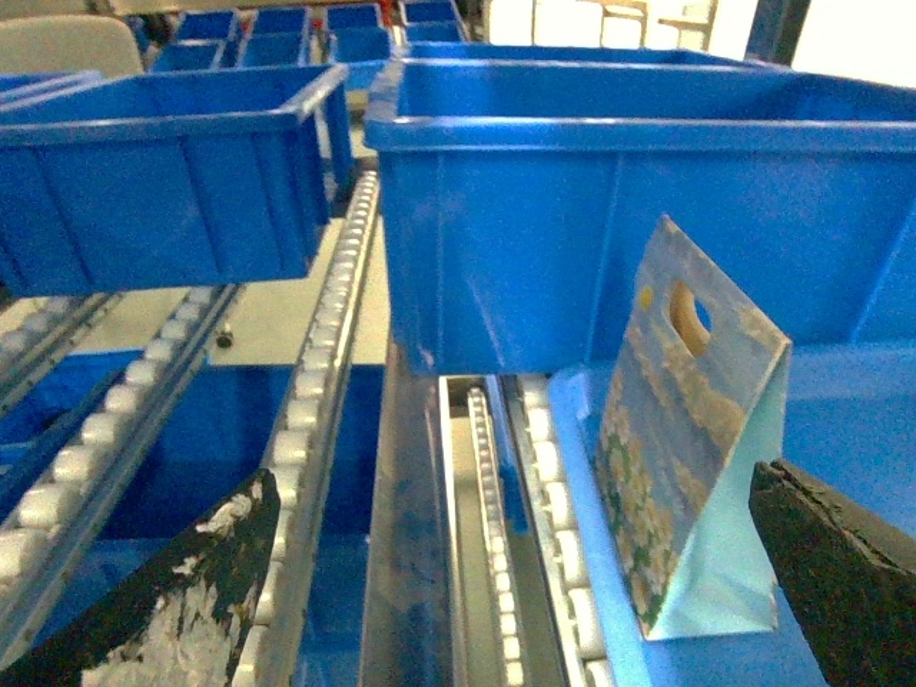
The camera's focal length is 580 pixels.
Is the bag at (687, 445) right or left of the gripper's fingertips from this viewpoint?
right
Direction check: does moving the bag at (687, 445) to the roller tracks mean going left or right in the image?
left
To get the bag at (687, 445) over to the roller tracks, would it have to move closer to the camera or farther from the camera?
farther
